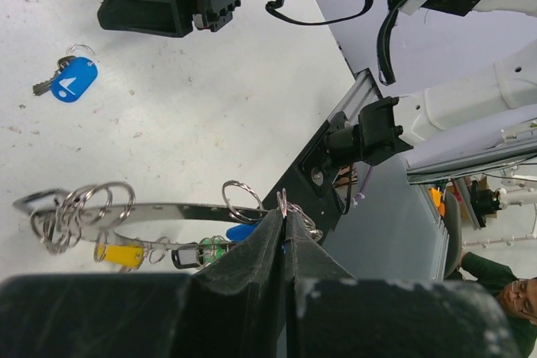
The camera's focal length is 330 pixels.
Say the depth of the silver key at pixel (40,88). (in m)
About 0.274m.

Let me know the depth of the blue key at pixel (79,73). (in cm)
About 29.6cm.

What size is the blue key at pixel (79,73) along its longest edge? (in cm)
About 4.8cm.

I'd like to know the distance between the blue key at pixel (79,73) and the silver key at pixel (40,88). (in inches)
About 1.4in.

